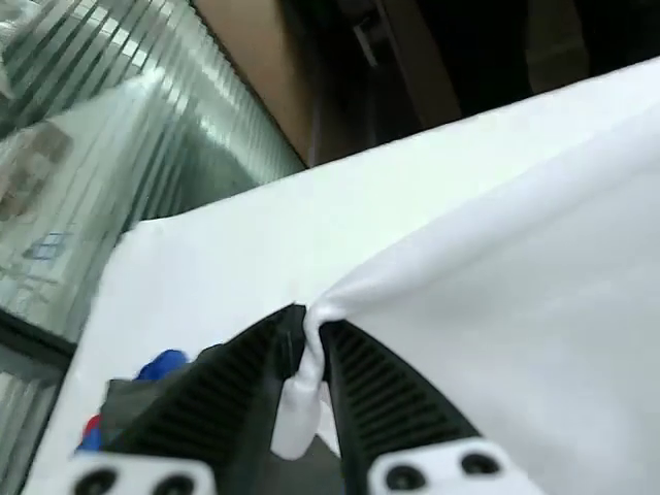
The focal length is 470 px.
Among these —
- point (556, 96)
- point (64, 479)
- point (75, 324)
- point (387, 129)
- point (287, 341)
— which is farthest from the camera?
point (387, 129)

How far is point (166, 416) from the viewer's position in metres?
0.087

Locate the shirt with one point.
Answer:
(516, 310)

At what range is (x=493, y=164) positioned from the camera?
0.419 meters

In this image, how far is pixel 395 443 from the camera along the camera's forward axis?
0.272 feet

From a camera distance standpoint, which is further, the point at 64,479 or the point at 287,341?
the point at 287,341

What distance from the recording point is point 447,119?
1.325m

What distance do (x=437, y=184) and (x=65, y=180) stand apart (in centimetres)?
49.2

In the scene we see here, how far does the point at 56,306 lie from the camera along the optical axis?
58.0cm

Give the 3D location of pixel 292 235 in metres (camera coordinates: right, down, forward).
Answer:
(-0.028, -0.006, 0.473)

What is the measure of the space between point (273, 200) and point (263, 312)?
13.0 cm

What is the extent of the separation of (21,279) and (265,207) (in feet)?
1.007

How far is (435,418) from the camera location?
0.087 meters

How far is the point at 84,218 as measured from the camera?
0.644 meters

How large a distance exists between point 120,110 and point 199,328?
0.456 meters

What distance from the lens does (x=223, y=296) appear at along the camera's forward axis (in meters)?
0.463

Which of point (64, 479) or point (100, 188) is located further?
point (100, 188)

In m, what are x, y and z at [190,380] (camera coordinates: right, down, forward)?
(-0.027, 0.028, 0.097)
